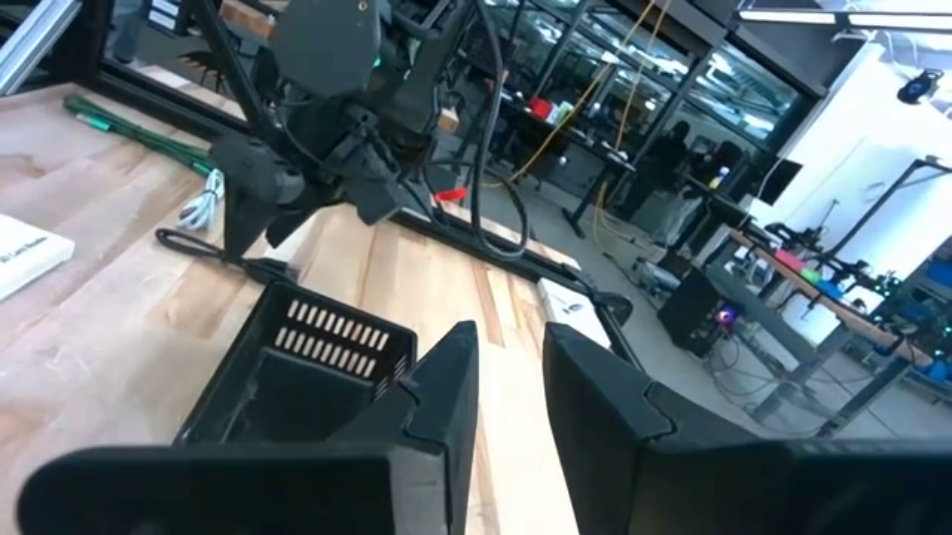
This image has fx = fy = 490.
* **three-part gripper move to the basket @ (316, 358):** left by 127 millimeters, down by 136 millimeters, forward by 212 millimeters
